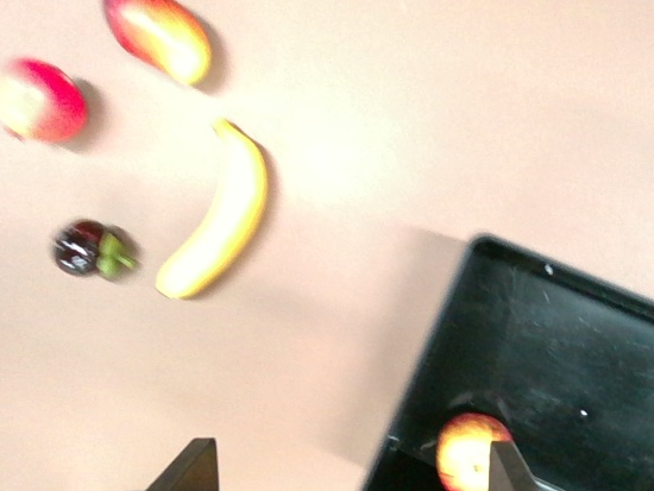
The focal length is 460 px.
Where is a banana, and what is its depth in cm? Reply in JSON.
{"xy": [228, 225], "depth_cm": 44.5}
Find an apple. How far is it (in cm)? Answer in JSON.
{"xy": [466, 436], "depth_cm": 39.8}
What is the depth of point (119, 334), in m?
0.526
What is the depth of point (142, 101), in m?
0.490
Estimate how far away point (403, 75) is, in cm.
43.1
